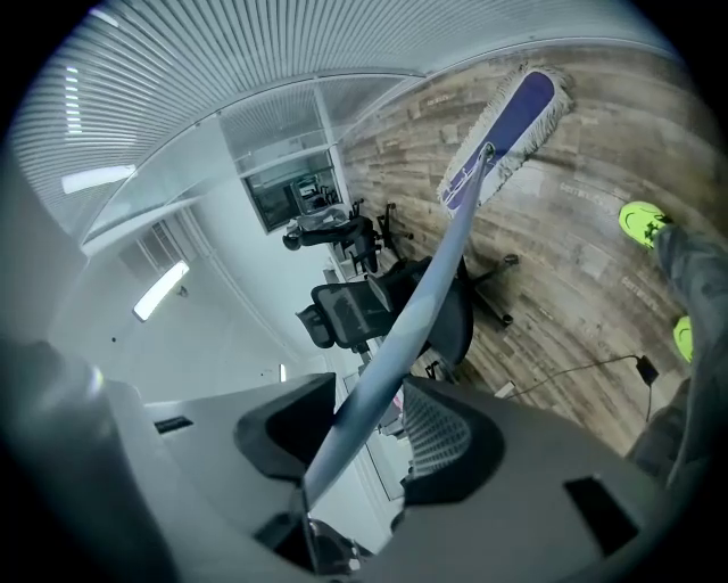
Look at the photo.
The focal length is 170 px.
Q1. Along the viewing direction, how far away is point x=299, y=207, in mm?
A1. 3497

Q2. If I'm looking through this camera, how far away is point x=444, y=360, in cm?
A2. 219.4

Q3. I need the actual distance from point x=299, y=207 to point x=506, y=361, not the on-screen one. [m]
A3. 4.332

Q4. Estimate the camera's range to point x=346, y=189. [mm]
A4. 3367

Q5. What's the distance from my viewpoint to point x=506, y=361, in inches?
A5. 42.1

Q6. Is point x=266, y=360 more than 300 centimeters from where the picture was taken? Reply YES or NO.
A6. YES

